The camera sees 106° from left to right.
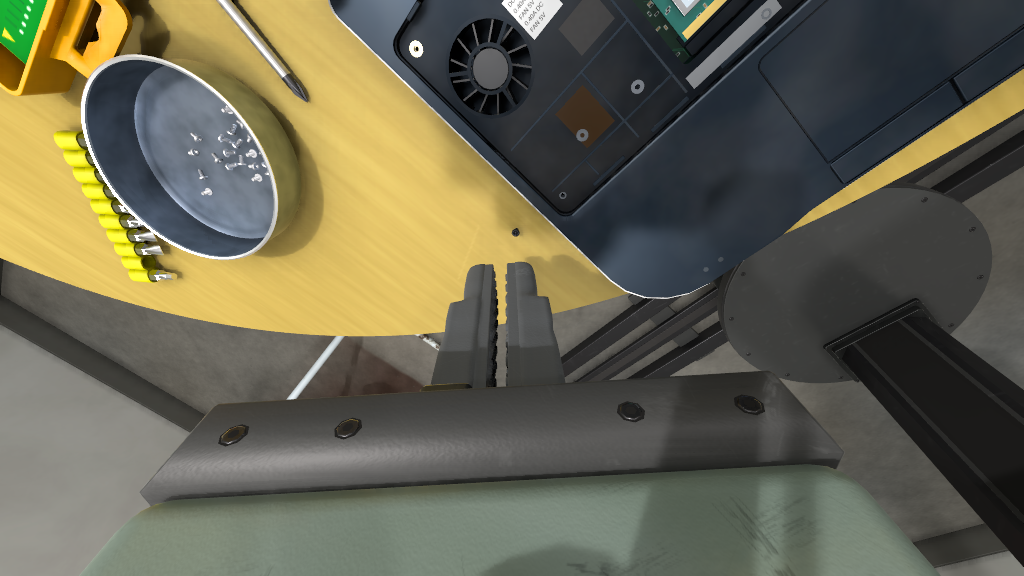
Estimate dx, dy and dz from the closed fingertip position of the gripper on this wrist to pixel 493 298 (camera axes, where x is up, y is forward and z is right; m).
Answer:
(-0.005, -0.023, -0.002)

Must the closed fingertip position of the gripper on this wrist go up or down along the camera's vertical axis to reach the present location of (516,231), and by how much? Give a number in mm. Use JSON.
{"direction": "up", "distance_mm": 26}

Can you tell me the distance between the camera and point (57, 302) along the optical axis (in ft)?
4.598

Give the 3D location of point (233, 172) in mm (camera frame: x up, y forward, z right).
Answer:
(60, 204, -145)

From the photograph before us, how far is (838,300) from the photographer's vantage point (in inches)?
28.49

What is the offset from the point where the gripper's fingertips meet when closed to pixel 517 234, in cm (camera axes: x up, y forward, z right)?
(2.5, 3.0, 0.7)

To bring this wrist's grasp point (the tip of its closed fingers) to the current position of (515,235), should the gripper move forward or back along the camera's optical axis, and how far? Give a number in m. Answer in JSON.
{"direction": "forward", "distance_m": 0.031}

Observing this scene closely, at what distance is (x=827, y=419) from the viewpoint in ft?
3.813

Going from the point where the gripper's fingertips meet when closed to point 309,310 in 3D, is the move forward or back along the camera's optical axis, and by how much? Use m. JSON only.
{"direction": "forward", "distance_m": 0.082}

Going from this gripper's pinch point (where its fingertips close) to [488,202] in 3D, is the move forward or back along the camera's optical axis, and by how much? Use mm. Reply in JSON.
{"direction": "forward", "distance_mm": 29}

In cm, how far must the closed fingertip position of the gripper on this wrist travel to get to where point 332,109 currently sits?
11.4

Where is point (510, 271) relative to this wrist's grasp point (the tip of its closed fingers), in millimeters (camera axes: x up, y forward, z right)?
(5, -13, 4)

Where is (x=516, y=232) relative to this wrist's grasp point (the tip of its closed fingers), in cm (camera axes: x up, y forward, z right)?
(2.6, 3.0, 0.6)

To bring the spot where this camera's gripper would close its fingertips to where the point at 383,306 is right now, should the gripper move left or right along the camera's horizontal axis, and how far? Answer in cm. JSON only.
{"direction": "left", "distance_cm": 7.3}

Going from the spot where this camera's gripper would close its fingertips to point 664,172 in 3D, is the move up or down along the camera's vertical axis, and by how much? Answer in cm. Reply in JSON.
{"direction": "up", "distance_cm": 4.3}

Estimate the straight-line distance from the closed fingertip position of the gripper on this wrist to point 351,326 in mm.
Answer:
130

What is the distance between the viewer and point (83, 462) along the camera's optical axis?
51.79 inches
